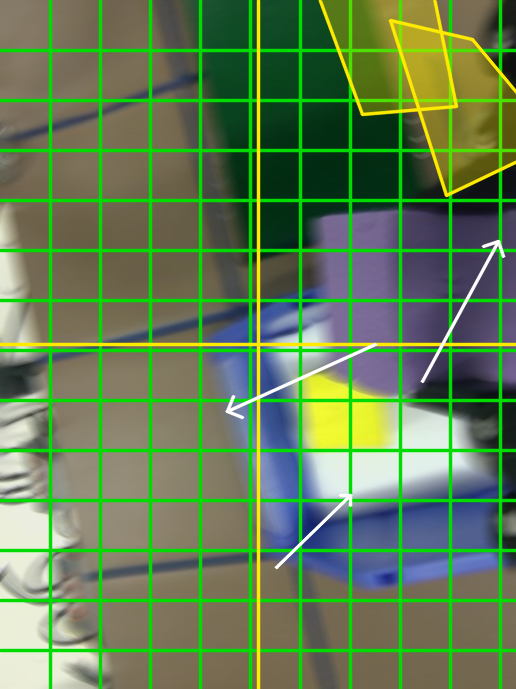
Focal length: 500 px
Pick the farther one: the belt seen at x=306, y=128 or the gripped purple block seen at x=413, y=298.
The belt.
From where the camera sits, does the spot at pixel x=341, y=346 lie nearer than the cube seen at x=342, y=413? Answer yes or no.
Yes.
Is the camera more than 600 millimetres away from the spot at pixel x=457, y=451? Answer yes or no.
No.
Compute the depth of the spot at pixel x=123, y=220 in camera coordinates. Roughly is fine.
Approximately 529 millimetres.
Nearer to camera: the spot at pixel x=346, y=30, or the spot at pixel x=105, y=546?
The spot at pixel x=346, y=30.
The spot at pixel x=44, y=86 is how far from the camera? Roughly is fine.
Approximately 552 millimetres.
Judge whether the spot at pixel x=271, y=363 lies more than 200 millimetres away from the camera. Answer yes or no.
Yes.
